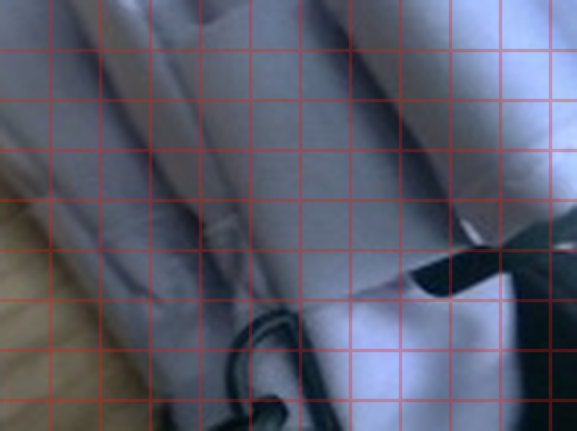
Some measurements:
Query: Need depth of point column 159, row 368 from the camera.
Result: The camera's distance to point column 159, row 368 comes out to 3.7 inches.
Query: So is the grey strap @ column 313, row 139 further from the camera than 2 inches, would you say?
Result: yes
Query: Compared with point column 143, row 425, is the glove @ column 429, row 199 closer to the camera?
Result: yes
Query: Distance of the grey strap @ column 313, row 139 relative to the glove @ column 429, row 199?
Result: Measured in 3D, the distance from the glove @ column 429, row 199 to the grey strap @ column 313, row 139 is 0.5 inches.
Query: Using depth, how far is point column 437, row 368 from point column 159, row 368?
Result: As the crow flies, point column 437, row 368 to point column 159, row 368 is 1.1 inches.
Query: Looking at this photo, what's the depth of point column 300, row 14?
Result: Along the camera's viewing axis, point column 300, row 14 is 3.2 inches out.
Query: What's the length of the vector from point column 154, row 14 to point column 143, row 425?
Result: The segment joining point column 154, row 14 and point column 143, row 425 has a length of 2.0 inches.
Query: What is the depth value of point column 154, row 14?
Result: The depth of point column 154, row 14 is 3.4 inches.
